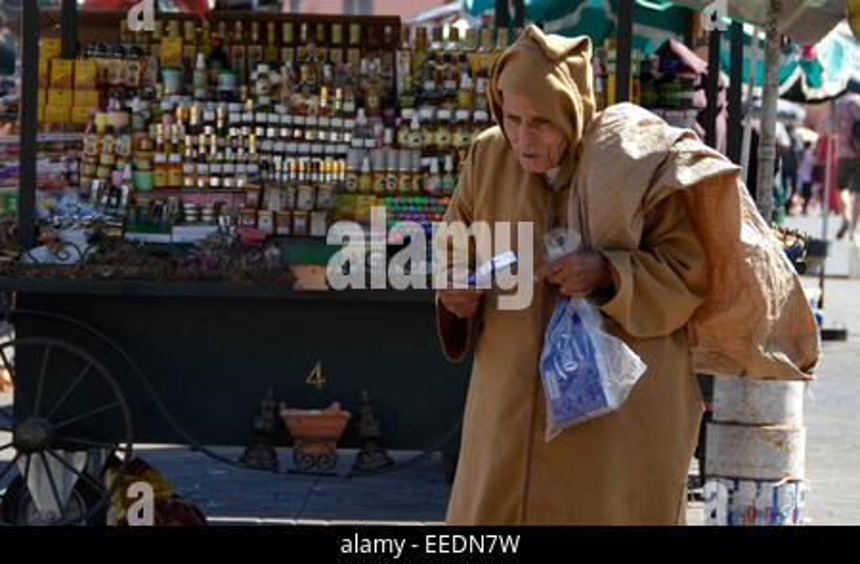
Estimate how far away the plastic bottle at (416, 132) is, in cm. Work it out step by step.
Endpoints: (414, 112), (419, 148)
Physical size ≈ 15.5 cm
Apparent size = √((419 − 414)² + (148 − 112)²) = 36 px
Focal length ≈ 2530 px
Depth = focal length × physical size / apparent size = 2530 × 15.5 / 36 = 1089.3 cm
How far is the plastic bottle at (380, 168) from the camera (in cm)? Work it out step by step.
Endpoints: (380, 148), (378, 194)
Physical size ≈ 19.7 cm
Apparent size = √((380 − 378)² + (194 − 148)²) = 46 px
Depth = focal length × physical size / apparent size = 2530 × 19.7 / 46 = 1083.5 cm
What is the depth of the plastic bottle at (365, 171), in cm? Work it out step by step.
Endpoints: (365, 155), (365, 193)
Physical size ≈ 16.4 cm
Apparent size = 193 − 155 = 38 px
Depth = focal length × physical size / apparent size = 2530 × 16.4 / 38 = 1091.9 cm
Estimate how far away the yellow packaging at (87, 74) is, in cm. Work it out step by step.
Endpoints: (85, 59), (85, 89)
Physical size ≈ 12.6 cm
Apparent size = 89 − 59 = 30 px
Depth = focal length × physical size / apparent size = 2530 × 12.6 / 30 = 1062.6 cm
